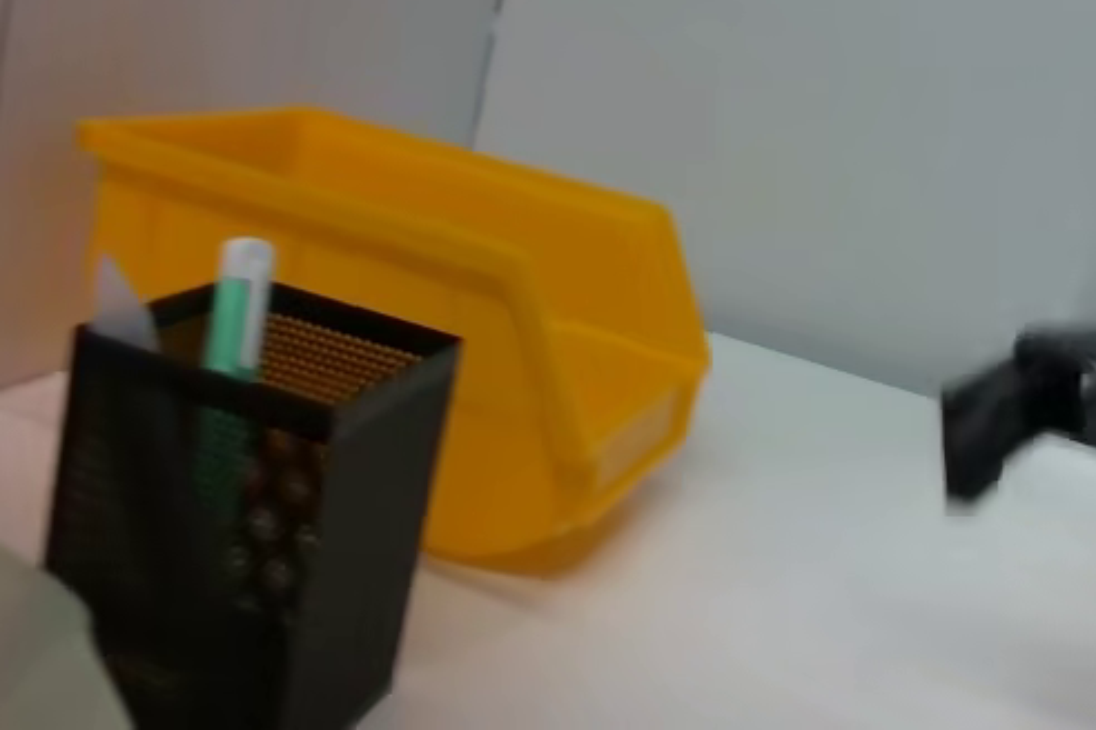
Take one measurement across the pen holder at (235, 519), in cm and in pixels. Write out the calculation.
Actual span ≈ 9.8 cm
Edge pixels: (56, 456), (422, 533)
Apparent span = √((422 - 56)² + (533 - 456)²) = 374 px
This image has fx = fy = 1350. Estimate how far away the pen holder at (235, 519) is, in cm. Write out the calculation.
Depth = focal length × actual span / apparent span = 1350 × 9.8 / 374 = 35.4 cm
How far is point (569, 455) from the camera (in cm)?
45.6
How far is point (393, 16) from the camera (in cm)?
76.0
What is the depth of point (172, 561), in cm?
33.0
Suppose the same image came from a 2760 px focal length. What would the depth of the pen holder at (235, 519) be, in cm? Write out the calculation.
Depth = focal length × actual span / apparent span = 2760 × 9.8 / 374 = 72.3 cm
